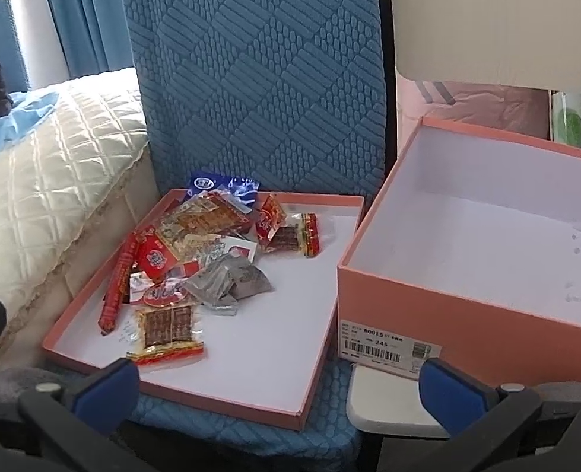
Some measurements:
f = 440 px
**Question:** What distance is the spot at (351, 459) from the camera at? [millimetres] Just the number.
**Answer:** 357

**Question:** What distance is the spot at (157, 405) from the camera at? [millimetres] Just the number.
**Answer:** 395

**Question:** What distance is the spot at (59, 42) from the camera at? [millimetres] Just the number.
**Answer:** 2215

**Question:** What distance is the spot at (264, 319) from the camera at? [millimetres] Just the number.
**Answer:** 475

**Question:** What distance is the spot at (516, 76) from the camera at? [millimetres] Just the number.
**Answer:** 504

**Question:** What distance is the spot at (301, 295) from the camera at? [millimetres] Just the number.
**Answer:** 499

